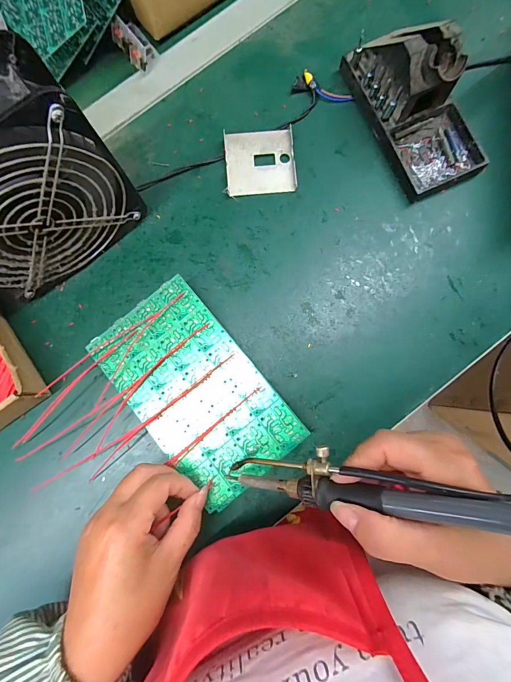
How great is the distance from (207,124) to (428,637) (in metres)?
0.441

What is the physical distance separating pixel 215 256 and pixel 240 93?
0.592ft

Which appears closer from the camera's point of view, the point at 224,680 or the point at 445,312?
the point at 224,680

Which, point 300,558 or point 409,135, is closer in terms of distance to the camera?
point 300,558

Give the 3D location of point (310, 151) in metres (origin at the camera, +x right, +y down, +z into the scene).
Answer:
(0.057, -0.193, 0.345)

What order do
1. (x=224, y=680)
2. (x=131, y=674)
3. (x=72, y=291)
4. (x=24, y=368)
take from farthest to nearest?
(x=72, y=291), (x=24, y=368), (x=131, y=674), (x=224, y=680)

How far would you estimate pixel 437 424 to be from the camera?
101.4 cm

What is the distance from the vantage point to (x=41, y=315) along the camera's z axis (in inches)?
12.99

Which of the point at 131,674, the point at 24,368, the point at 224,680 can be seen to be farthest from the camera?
the point at 24,368

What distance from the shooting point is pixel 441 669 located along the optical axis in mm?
166

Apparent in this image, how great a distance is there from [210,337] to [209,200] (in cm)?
14.6

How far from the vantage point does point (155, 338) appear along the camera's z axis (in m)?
0.295

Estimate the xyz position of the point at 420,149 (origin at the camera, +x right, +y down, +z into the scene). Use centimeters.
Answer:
(16.4, -19.1, 33.7)

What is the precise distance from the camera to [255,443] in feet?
0.920

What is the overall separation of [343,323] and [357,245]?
3.14 inches

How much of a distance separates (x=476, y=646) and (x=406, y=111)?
39.7cm

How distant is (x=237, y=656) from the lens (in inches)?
8.04

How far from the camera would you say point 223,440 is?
0.925ft

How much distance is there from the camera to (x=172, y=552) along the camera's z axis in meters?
0.229

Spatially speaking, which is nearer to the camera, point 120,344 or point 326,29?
point 120,344

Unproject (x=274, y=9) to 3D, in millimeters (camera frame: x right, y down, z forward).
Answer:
(21, -365, 371)

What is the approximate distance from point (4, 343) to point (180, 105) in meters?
0.292

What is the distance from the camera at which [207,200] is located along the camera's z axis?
0.340 meters
